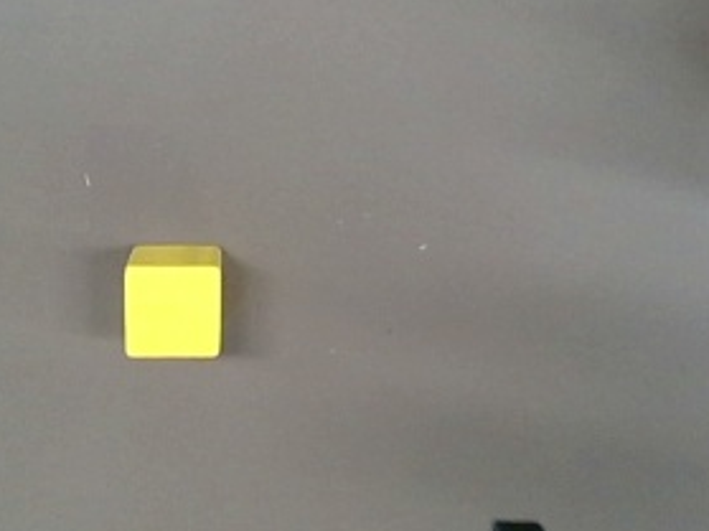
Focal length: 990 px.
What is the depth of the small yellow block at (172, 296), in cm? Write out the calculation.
Real span ≈ 5.8 cm
Opposite edges: (172, 247), (172, 356)
Span in pixels = 356 - 247 = 109 px
Depth = focal length * real span / span in pixels = 990 * 5.8 / 109 = 52.7 cm
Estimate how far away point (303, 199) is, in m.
0.552
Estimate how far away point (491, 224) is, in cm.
55.5
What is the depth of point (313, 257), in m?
0.558
